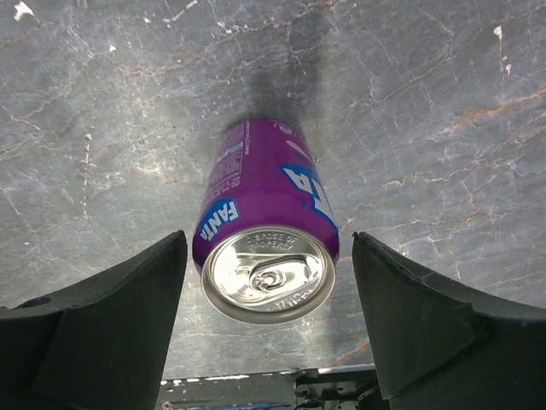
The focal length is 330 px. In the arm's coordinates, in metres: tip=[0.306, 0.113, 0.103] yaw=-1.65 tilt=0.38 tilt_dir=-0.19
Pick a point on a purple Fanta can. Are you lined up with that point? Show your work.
Purple Fanta can: at (266, 239)
Going straight down, the gripper lands at: (268, 243)
Offset right in the image ~ -0.002 m
Offset up in the image ~ 0.017 m
Image right, in the arm's axes = (cos(yaw), sin(yaw)) = (cos(-1.65), sin(-1.65)) = (-0.079, -0.997)
Image up, in the arm's axes = (-sin(yaw), cos(yaw)) = (0.997, -0.079)
Move = offset right * image right + offset up * image up = -0.002 * (-0.079, -0.997) + 0.017 * (0.997, -0.079) = (0.017, 0.001) m
New position = tip + move = (0.306, 0.113) + (0.017, 0.001) = (0.323, 0.114) m
Length of the move = sqrt(0.017**2 + 0.001**2) = 0.017 m
Lined up (within 0.02 m)? 0.017 < 0.02, so yes
